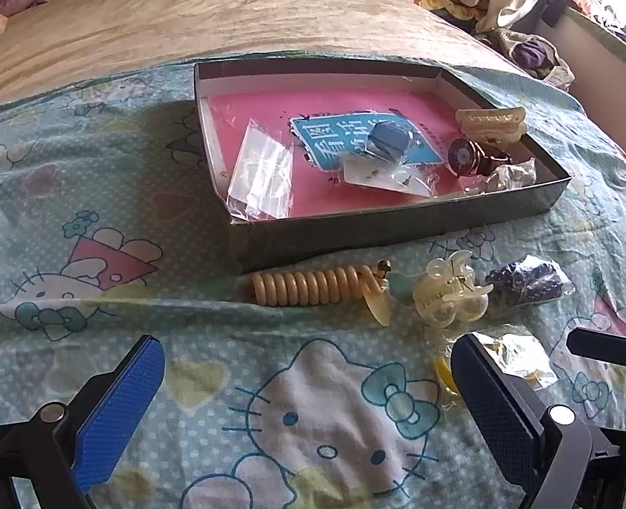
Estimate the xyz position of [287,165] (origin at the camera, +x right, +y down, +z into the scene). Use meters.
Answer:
(-0.017, -0.060, 0.234)

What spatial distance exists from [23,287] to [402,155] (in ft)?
0.901

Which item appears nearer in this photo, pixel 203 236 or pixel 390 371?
pixel 390 371

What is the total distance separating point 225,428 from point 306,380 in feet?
0.148

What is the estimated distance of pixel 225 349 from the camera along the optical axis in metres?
0.164

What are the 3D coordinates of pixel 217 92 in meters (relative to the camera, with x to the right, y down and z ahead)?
(-0.094, -0.159, 0.315)

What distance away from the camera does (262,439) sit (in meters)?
0.142

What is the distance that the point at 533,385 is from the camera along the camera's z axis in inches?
6.90

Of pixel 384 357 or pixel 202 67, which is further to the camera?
pixel 202 67

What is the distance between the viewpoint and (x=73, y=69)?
1.138ft

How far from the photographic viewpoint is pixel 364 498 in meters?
0.132

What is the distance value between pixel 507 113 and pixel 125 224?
343 millimetres

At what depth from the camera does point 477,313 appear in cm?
18.5

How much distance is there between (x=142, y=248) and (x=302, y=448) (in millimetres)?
143

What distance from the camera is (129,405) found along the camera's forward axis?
83 millimetres

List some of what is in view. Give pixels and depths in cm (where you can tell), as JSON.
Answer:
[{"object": "coil tie", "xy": [315, 284]}, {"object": "clear bag", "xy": [263, 175]}, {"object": "blue case", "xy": [390, 137], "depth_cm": 25.0}]

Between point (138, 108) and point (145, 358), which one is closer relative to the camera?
point (145, 358)

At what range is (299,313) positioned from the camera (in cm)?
17.8
